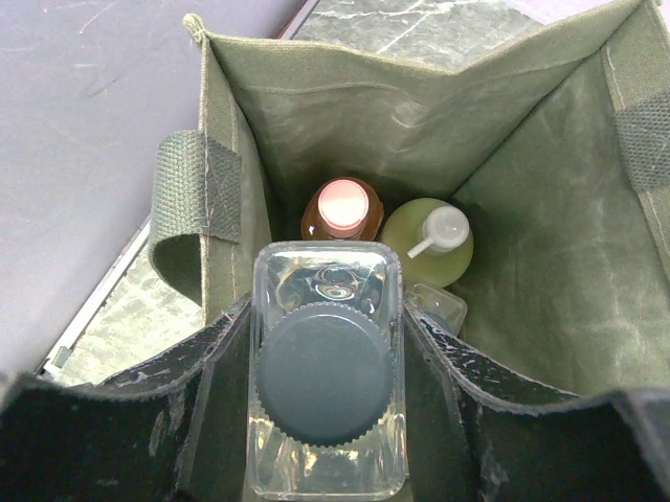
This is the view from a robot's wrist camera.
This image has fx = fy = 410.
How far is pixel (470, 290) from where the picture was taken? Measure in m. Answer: About 0.38 metres from the camera.
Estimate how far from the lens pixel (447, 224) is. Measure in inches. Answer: Its depth is about 11 inches.
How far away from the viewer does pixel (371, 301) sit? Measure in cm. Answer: About 13 centimetres from the camera.
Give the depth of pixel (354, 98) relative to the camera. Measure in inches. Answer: Roughly 8 inches.
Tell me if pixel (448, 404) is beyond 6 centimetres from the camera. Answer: Yes
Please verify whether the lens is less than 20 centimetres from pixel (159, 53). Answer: No
